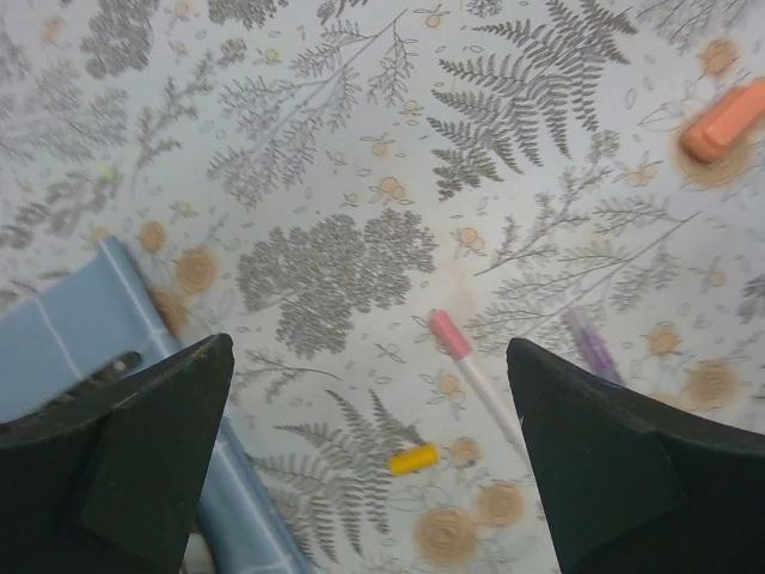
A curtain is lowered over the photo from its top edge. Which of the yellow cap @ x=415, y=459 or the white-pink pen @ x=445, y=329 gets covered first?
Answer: the white-pink pen
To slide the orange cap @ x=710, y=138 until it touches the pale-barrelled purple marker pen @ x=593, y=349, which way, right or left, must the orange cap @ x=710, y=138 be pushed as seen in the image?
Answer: left
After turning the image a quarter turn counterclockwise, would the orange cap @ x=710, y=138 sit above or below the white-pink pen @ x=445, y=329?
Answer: above
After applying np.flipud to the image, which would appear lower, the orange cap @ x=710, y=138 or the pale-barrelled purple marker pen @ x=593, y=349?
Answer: the orange cap
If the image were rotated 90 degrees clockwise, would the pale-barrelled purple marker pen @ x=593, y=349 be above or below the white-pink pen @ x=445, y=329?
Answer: below
